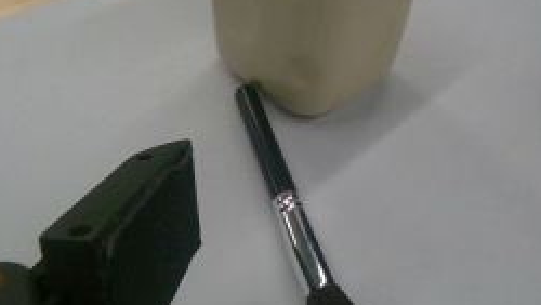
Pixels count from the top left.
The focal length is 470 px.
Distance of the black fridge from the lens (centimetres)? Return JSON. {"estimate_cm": null}
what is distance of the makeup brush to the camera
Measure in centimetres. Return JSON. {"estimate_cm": 19.1}
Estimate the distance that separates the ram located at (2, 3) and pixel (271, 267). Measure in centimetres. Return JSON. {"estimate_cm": null}
